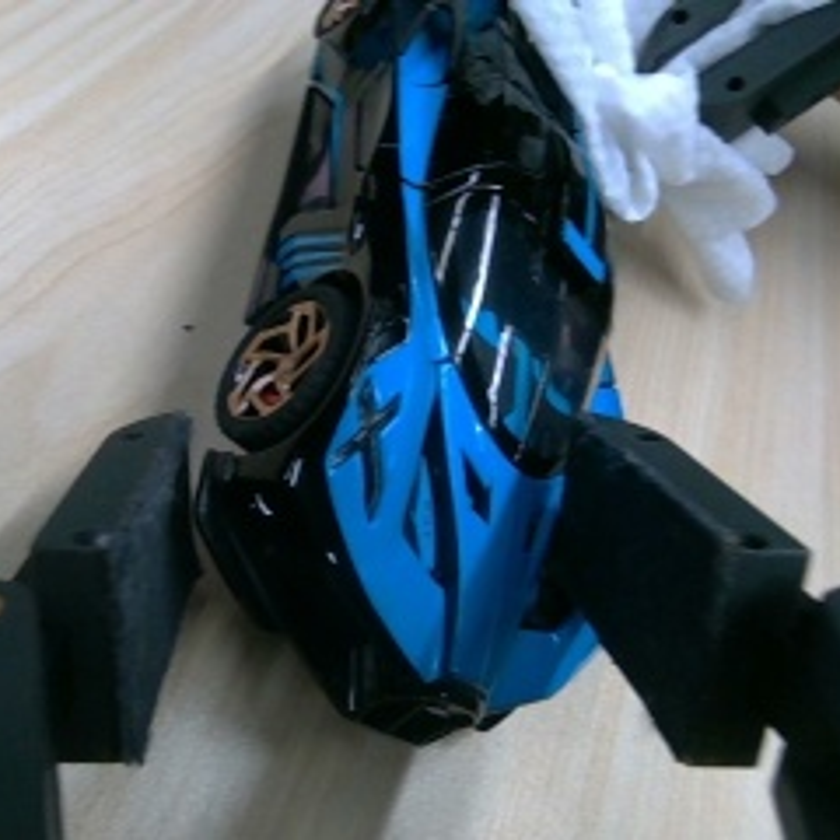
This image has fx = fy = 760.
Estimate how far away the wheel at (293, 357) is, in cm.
8.5
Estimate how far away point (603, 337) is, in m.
0.098
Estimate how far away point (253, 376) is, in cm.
8.9
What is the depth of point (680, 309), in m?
0.189
